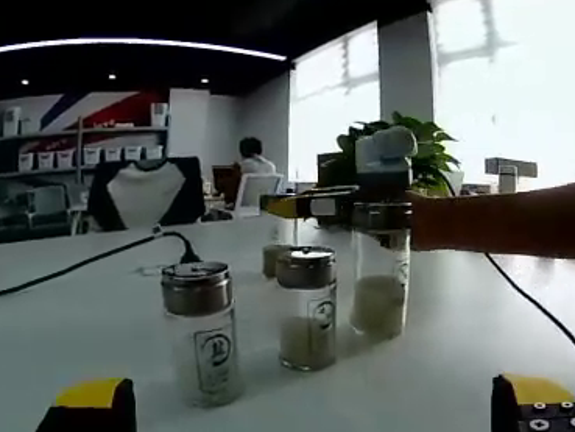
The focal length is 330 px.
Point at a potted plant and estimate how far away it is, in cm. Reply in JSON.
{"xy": [432, 161], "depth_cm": 90.5}
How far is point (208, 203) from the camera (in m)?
2.870
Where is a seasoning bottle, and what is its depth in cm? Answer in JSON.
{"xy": [197, 290], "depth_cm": 17.4}
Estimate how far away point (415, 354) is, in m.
0.254
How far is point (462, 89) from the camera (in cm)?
229.8
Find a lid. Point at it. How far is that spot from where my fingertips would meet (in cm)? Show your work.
Where the fingertips would meet: at (309, 365), depth ≈ 12.4 cm
Lid: at (307, 267), depth ≈ 22.5 cm
Forward = object depth - fingertip depth = 22.5 - 12.4 = 10.1 cm
Right of the fingertips ≈ -0.3 cm
Down from the fingertips ≈ -3.1 cm
Straight-line distance = √(forward² + right² + down²) = √(10.1² + (-0.3)² + (-3.1)²) = 10.6 cm
